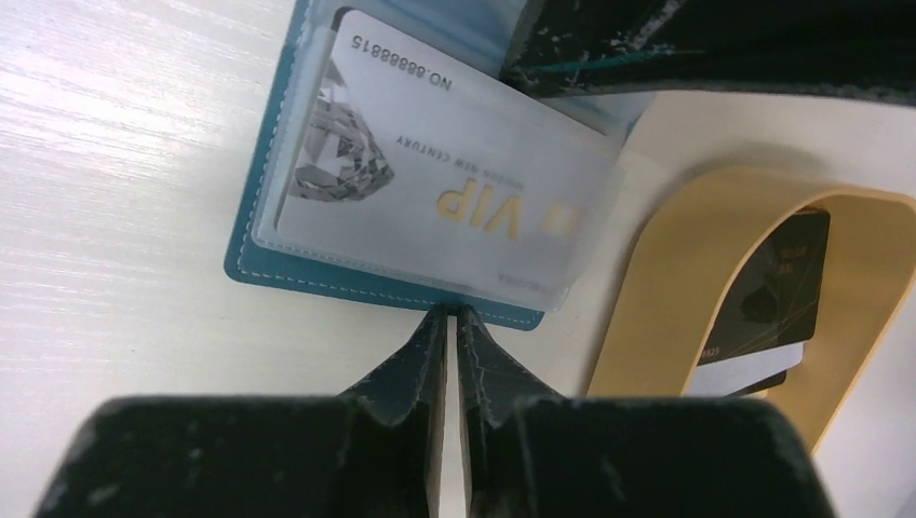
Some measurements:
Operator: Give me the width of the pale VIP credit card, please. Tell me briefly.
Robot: The width of the pale VIP credit card is 56 millimetres.
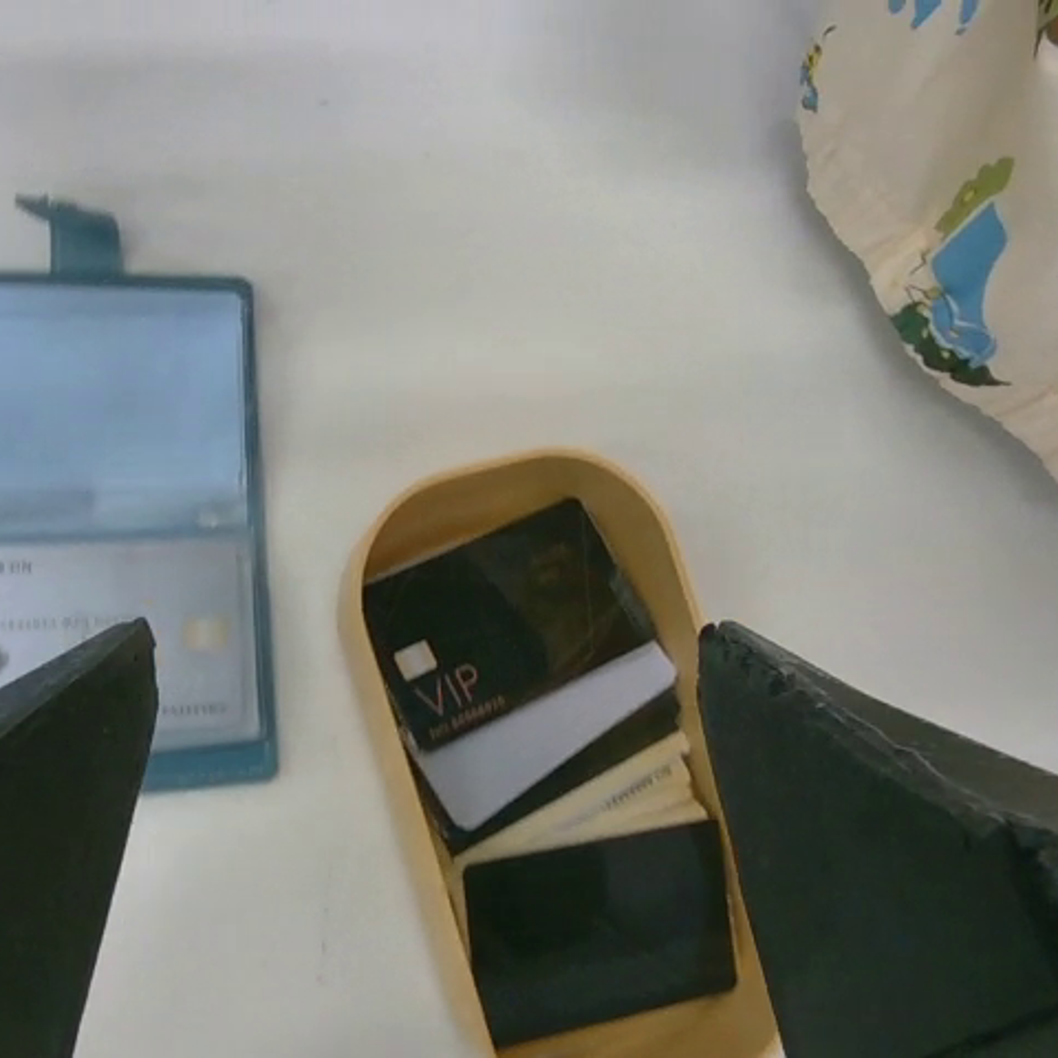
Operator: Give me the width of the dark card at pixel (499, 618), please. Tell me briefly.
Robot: The width of the dark card at pixel (499, 618) is 51 millimetres.
